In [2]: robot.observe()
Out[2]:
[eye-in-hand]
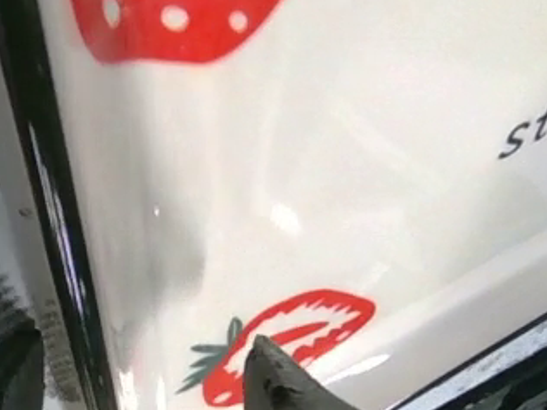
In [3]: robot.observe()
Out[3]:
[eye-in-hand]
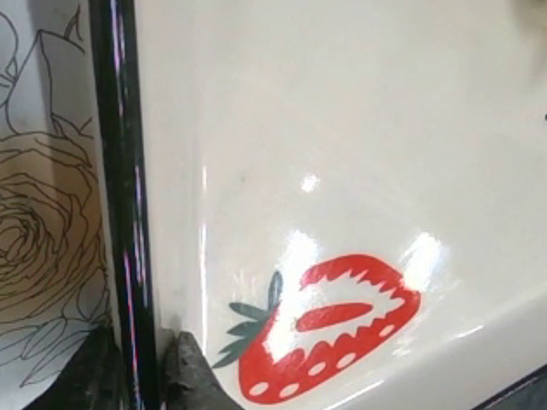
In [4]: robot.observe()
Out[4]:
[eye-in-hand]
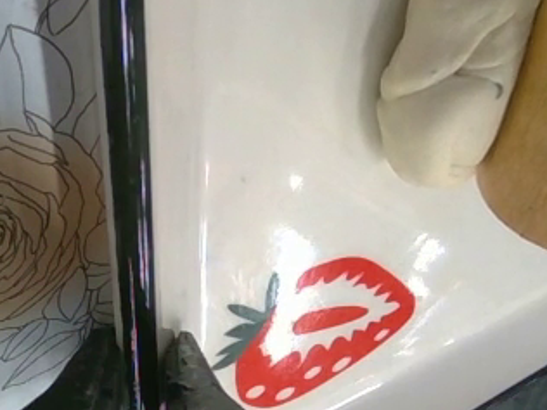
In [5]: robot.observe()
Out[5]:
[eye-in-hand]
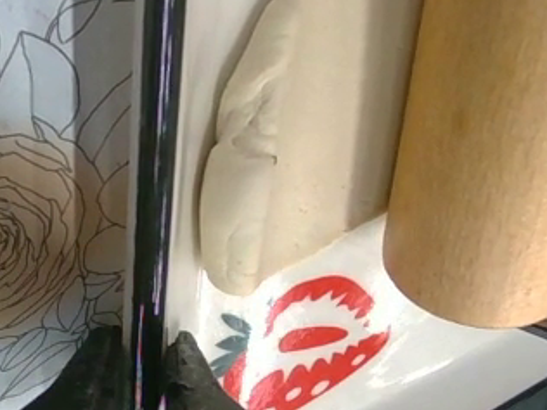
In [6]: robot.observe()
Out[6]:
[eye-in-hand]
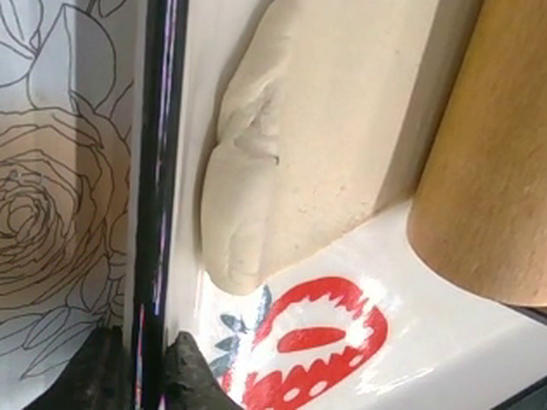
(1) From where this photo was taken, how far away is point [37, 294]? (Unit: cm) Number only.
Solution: 12.9
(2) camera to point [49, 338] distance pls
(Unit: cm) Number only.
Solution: 13.6
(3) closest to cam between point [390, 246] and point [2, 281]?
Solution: point [2, 281]
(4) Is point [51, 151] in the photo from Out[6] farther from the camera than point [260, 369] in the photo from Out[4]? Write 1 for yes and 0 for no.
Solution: 0
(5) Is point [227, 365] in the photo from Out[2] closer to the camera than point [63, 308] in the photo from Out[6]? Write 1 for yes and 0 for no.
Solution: 0
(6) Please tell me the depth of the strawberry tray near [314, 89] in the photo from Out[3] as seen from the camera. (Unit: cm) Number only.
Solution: 14.1
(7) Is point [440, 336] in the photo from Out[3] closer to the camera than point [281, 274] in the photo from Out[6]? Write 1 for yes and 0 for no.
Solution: 0
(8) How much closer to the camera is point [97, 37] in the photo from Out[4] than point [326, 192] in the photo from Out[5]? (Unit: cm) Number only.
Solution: 4.9
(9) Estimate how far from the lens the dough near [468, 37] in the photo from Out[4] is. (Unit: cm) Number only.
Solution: 13.9
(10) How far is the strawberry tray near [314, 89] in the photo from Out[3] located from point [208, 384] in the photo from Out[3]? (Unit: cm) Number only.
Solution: 6.0
